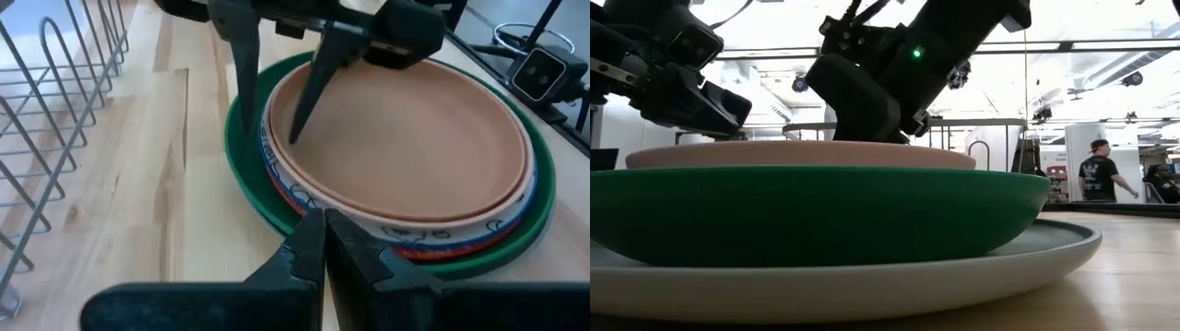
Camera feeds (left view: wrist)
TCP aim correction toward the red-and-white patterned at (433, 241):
Right by 66 mm, then down by 41 mm.
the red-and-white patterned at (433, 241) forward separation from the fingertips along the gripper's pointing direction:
47 mm.
